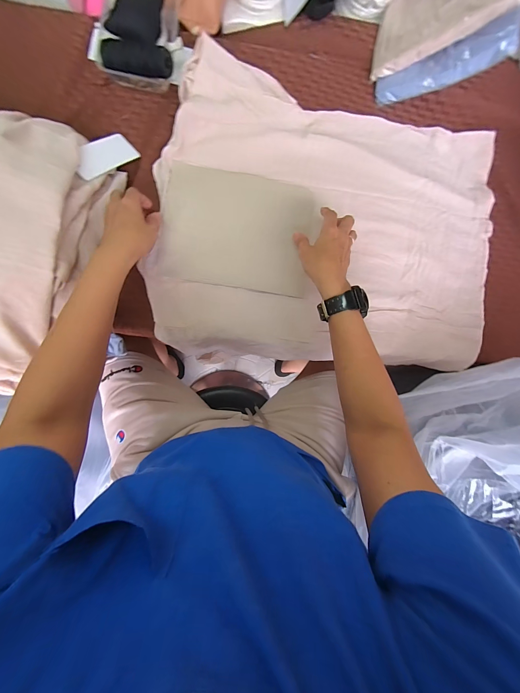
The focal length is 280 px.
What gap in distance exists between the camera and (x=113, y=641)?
0.181 m

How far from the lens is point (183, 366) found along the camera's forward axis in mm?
1071

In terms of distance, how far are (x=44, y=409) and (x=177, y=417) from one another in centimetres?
23.6

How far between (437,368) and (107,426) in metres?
0.632

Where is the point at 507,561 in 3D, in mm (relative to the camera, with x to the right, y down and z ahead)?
(192, 167, 214)

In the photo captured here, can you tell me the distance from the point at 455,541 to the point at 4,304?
0.510 metres

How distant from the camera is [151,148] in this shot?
47.9 cm

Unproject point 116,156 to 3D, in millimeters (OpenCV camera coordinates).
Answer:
(-235, -310, 451)

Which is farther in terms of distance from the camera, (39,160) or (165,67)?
(165,67)

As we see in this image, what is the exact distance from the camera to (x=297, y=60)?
0.517m

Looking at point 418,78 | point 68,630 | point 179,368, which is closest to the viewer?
point 68,630

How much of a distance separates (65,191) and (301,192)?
0.358 meters

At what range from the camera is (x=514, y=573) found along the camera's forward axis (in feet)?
0.672

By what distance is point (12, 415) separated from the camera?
0.940 ft

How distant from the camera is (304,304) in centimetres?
48.4

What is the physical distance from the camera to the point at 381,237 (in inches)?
20.33

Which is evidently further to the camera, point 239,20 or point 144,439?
point 239,20

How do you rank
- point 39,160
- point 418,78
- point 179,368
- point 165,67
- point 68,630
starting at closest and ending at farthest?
point 68,630
point 39,160
point 165,67
point 418,78
point 179,368

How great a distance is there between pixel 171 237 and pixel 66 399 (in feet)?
0.979

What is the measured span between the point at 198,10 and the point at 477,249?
26.30 inches

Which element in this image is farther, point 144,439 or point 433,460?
point 144,439

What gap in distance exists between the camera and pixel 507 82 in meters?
0.531

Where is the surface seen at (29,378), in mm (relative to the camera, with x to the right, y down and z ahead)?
(-251, 34, 300)
